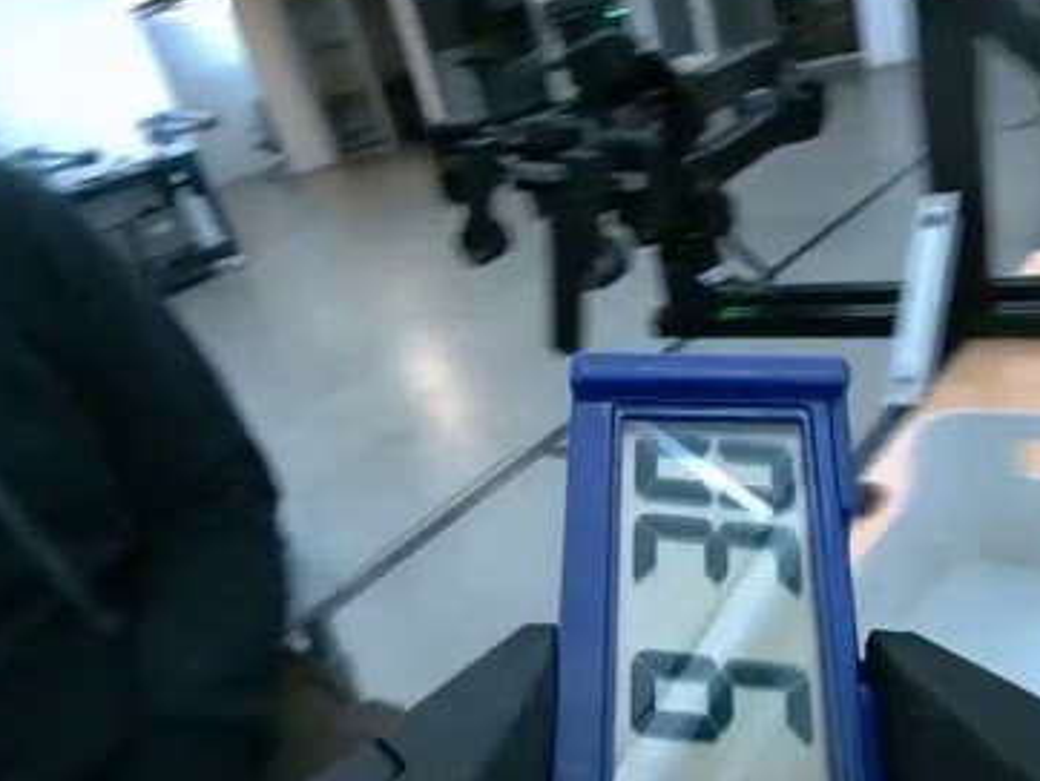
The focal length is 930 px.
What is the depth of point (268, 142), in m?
5.360
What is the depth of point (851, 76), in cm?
527.6
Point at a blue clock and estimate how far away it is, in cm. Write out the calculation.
Location: (705, 618)
Opposite edges: (558, 627), (854, 627)
Span in pixels = 854 - 558 = 296 px
Real span ≈ 3.3 cm
Depth = focal length · real span / span in pixels = 930 · 3.3 / 296 = 10.4 cm
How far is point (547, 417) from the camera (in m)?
2.963
